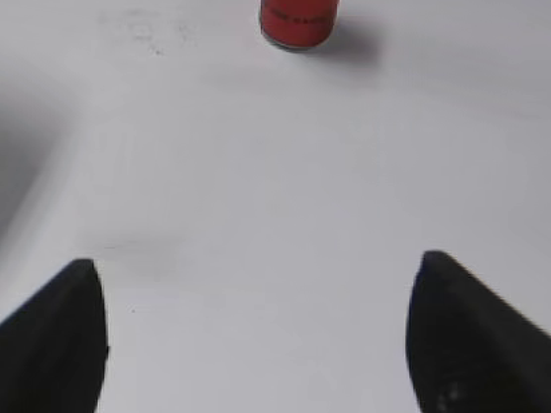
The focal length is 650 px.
Give the depth of point [60, 321] relative to the camera.
Approx. 3.8 inches
Which of point [206, 124] and point [129, 312] is the camera farther from?
Point [206, 124]
Which is at a greater distance from the camera, point [31, 353] or point [486, 171]?
Point [486, 171]
camera to point [306, 98] longer than camera to point [197, 223]? (Y/N)
Y
